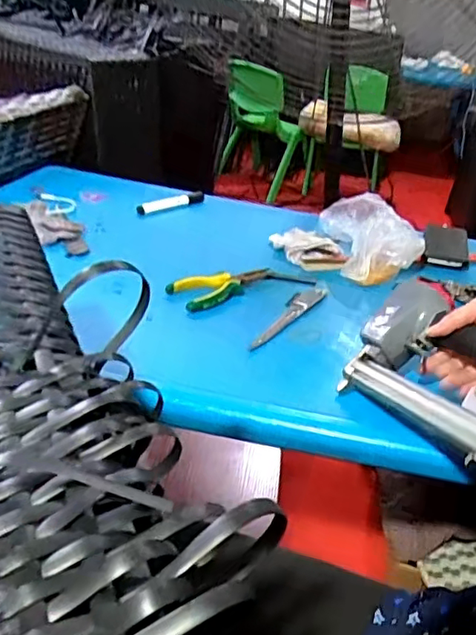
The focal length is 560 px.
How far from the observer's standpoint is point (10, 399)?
315mm

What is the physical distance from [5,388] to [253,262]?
0.641m

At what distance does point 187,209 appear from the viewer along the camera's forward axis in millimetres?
1078

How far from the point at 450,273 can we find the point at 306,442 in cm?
47.0

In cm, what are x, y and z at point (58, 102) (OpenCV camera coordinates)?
(-32.4, -41.1, 120.8)

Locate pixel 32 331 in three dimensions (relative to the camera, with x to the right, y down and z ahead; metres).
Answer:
(-0.116, 0.010, 0.368)

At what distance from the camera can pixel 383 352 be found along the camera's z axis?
1.966 feet

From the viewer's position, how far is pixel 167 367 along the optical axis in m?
0.651

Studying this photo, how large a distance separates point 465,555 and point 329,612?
1.798 feet

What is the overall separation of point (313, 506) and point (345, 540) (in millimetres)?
93

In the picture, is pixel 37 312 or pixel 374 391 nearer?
pixel 37 312

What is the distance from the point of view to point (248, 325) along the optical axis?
29.54 inches

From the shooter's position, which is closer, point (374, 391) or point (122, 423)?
point (122, 423)

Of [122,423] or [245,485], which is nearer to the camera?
[122,423]

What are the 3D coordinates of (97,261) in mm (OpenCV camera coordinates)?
(-194, -78, 902)

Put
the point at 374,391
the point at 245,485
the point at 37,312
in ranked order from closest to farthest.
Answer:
the point at 37,312
the point at 374,391
the point at 245,485

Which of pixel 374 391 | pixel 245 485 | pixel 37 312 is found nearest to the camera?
pixel 37 312

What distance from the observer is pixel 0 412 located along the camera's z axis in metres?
0.308

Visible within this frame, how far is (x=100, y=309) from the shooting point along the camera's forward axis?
78.5 centimetres

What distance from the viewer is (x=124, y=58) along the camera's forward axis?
132.0cm

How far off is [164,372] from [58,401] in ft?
1.085

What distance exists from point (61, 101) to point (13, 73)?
0.918 ft

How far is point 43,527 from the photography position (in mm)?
247
